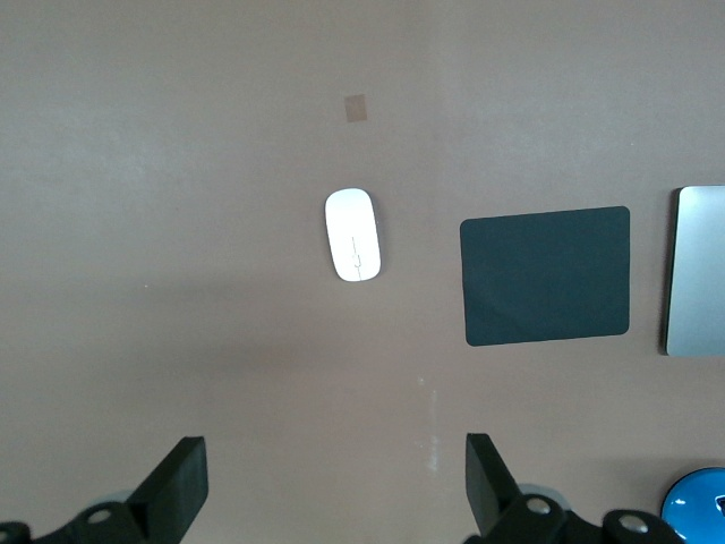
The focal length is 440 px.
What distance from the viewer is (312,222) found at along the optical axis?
54.1cm

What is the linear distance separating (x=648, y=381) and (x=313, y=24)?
1.993 ft

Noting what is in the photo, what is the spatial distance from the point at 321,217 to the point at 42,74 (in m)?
0.369

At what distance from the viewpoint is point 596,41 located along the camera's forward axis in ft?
1.627

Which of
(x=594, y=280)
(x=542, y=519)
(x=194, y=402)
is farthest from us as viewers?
(x=194, y=402)

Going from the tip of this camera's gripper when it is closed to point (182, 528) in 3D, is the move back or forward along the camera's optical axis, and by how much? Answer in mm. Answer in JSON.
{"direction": "back", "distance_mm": 34}

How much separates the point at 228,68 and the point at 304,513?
1.940 ft

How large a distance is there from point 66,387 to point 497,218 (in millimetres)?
610

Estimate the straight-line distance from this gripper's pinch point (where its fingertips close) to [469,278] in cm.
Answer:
41.3

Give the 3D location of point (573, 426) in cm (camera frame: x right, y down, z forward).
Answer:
(27.6, 19.9, 58.0)

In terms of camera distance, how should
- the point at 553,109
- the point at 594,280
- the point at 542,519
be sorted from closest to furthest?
1. the point at 542,519
2. the point at 553,109
3. the point at 594,280

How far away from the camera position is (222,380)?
1.905 feet

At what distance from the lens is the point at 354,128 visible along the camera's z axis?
1.706 feet

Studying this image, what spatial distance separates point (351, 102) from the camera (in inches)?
20.26

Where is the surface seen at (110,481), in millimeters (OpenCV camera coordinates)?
(-360, 287, 612)

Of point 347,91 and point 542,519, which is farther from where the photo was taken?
point 347,91

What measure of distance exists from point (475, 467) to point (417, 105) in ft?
1.508

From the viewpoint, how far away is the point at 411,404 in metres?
0.580

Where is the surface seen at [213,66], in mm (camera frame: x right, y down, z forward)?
(-179, -247, 511)

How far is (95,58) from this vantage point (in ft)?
1.681

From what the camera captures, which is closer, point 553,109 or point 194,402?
point 553,109

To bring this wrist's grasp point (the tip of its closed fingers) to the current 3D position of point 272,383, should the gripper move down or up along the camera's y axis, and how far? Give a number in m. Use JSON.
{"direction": "down", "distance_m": 0.079}

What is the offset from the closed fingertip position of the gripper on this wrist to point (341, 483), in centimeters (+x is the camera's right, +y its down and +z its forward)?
(-2.4, 22.3, 43.9)

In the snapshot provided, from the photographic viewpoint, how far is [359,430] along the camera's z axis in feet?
1.931

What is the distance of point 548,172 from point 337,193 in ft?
0.836

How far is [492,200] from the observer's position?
530 millimetres
